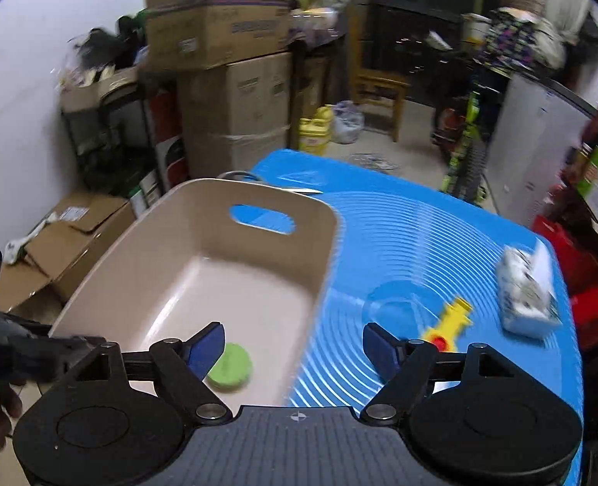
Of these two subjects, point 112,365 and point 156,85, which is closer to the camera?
point 112,365

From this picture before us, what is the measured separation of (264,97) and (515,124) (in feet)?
4.495

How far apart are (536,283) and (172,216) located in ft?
1.545

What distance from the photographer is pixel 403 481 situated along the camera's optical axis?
0.112 ft

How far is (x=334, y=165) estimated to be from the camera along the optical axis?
1.976 feet

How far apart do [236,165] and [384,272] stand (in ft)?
2.535

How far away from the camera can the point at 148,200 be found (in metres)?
1.037

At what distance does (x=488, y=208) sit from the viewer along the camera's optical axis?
1.342 metres

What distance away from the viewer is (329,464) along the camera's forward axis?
1.59 inches

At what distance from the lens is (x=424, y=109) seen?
2542 mm

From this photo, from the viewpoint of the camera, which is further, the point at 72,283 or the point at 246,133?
the point at 246,133

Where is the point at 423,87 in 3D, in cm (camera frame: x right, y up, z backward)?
(130.3, 166.8, -253.3)

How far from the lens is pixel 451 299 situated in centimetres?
36.2

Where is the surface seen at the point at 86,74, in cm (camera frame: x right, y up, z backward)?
(-70.7, 58.4, -64.6)

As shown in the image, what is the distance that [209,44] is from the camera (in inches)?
25.08

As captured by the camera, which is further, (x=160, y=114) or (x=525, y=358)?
(x=160, y=114)

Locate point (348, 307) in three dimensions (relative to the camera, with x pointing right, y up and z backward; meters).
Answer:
(0.062, -0.079, -0.351)

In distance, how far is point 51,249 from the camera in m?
0.653

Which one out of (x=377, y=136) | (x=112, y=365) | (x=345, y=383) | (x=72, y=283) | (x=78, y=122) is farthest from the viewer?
(x=377, y=136)

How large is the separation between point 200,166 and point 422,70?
2606 mm

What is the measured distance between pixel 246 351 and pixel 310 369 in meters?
0.073

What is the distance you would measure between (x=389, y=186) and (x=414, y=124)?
1992mm

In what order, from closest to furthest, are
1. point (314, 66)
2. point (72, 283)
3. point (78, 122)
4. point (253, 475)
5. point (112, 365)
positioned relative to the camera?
point (253, 475) < point (112, 365) < point (72, 283) < point (78, 122) < point (314, 66)
